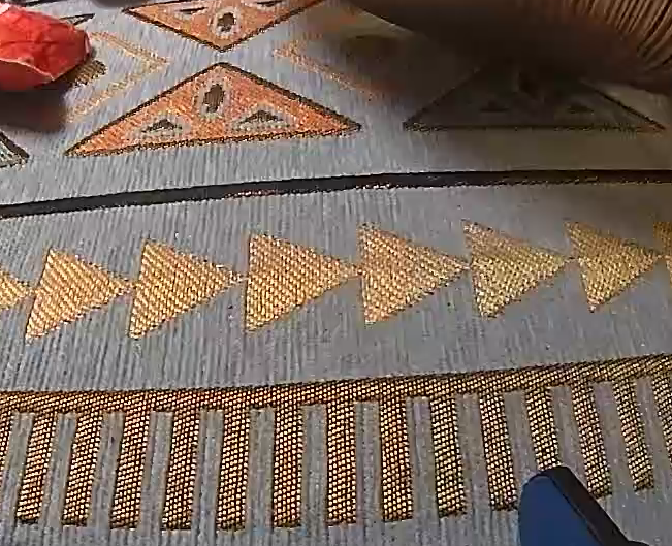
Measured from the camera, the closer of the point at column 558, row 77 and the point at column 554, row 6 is the point at column 554, row 6.
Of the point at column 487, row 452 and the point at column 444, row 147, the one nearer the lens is the point at column 487, row 452.
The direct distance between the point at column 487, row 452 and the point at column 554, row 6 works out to 98 mm.
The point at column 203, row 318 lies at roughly 140 mm from the camera.
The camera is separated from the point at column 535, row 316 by 141 mm.
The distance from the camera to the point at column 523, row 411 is 127 mm.
